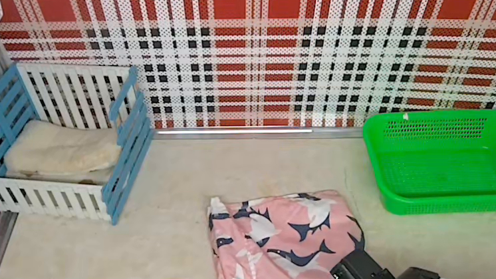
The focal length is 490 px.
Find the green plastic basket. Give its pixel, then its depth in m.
(450, 162), 1.195 m
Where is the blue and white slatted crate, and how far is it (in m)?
(64, 137), 1.175 m
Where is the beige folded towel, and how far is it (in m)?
(39, 148), 1.140 m
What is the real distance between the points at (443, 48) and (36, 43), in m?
0.915
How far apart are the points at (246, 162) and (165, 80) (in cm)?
28.1
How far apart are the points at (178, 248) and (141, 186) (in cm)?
20.4
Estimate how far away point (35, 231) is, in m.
1.057
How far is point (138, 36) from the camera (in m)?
1.077
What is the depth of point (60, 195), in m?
1.016
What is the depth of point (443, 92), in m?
1.196
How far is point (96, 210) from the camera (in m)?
1.041
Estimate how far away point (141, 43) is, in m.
1.096
